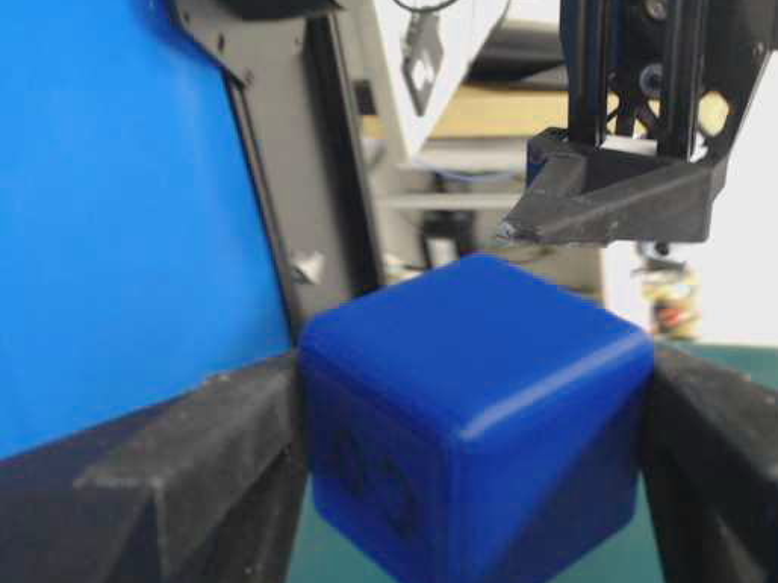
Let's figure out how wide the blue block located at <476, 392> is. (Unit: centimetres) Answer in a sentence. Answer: A grasp on the blue block located at <476, 392> requires a jaw opening of about 5.6 centimetres.
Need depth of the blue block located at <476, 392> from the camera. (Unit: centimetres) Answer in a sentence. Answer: The estimated depth of the blue block located at <476, 392> from the camera is 13.1 centimetres.
